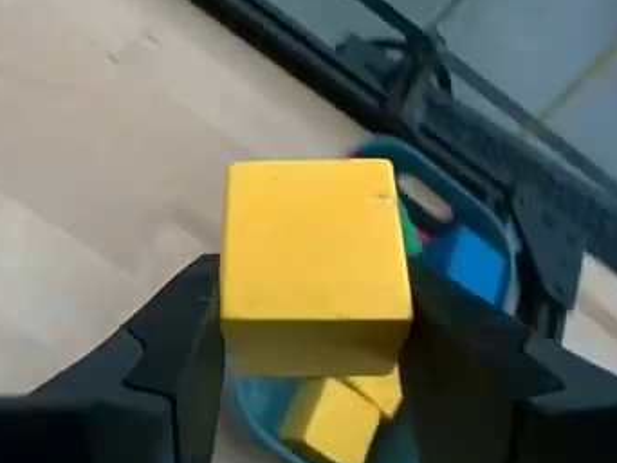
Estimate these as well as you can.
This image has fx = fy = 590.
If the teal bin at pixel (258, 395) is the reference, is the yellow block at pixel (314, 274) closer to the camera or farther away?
Closer.
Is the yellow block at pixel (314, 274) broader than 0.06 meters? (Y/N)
N.
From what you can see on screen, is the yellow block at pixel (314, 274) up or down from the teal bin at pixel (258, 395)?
Up.
